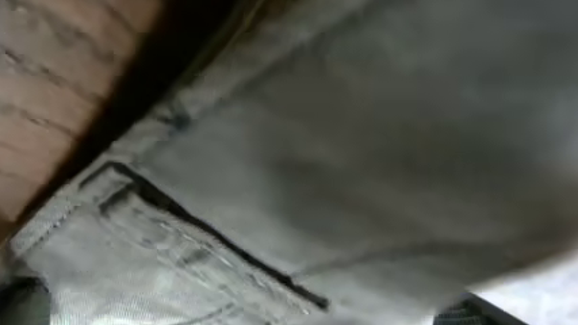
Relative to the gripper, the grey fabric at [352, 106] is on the right.
